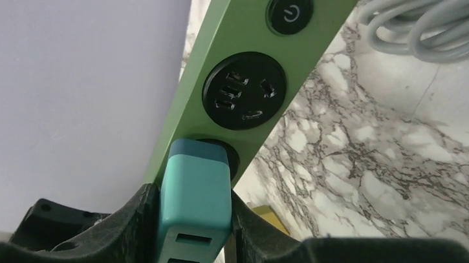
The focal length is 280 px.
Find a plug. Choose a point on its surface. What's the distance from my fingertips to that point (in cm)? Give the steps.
Where the fingertips would meet: pixel (191, 192), depth ≈ 14.9 cm
Plug: pixel (194, 200), depth ≈ 10.5 cm
Ahead = object depth − fingertip depth = 10.5 − 14.9 = -4.4 cm
Right of the fingertips ≈ 0.3 cm
Down from the fingertips ≈ -0.2 cm
Straight-line distance = √(ahead² + right² + down²) = √((-4.4)² + 0.3² + (-0.2)²) = 4.4 cm
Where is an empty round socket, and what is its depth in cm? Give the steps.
Pixel: (242, 90)
Edge pixels: (203, 91), (284, 91)
Size in the image = 284 − 203 = 81 px
Physical size ≈ 3.2 cm
Depth = focal length × physical size ÷ size in the image = 280 × 3.2 ÷ 81 = 11.1 cm
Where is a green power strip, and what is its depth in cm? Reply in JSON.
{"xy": [239, 29], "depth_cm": 9.6}
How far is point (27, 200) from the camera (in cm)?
56.4
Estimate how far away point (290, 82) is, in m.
0.109
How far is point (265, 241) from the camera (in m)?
0.075
